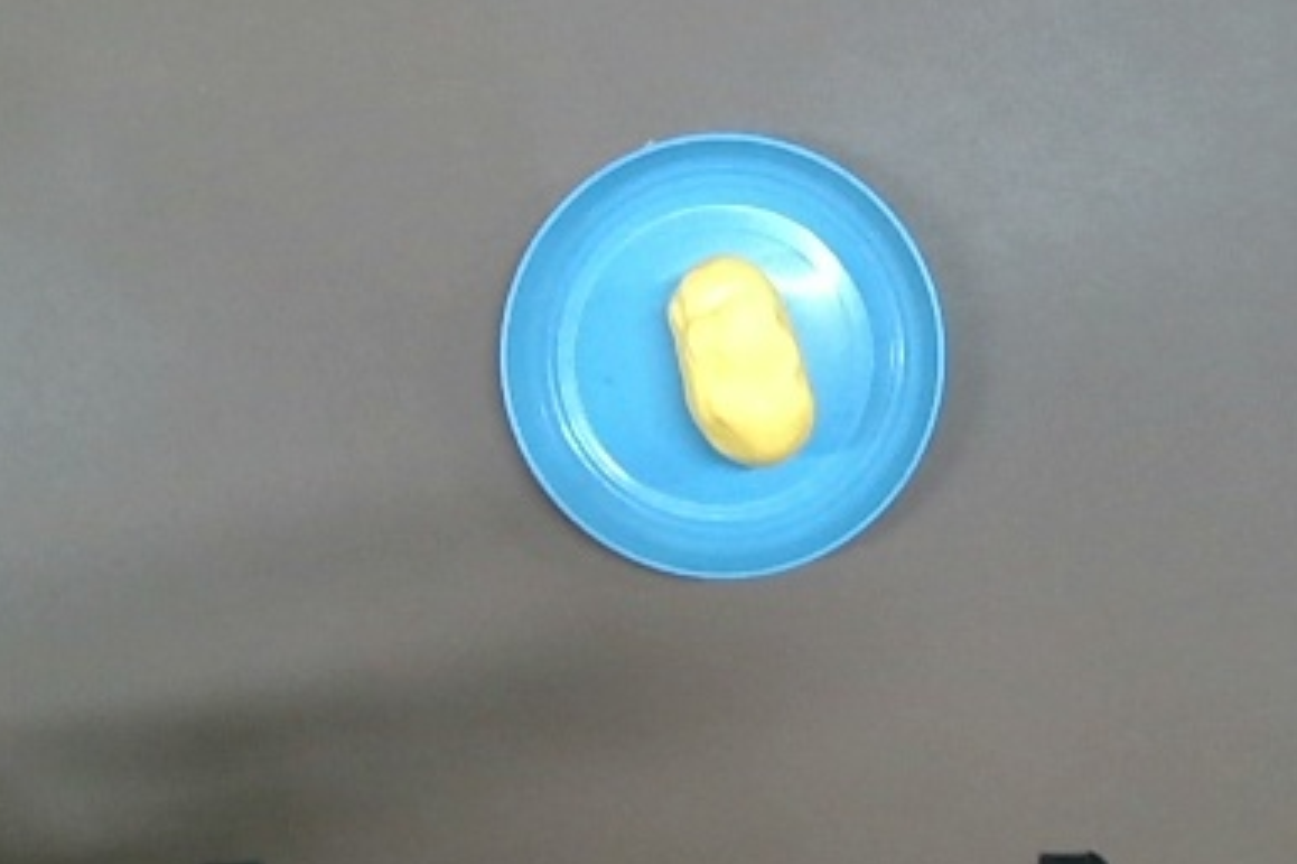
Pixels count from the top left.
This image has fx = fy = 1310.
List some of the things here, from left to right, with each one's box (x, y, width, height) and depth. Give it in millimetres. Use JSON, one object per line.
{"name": "blue plate", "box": [501, 134, 443, 444], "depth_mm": 590}
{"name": "yellow toy food", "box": [669, 256, 148, 211], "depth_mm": 542}

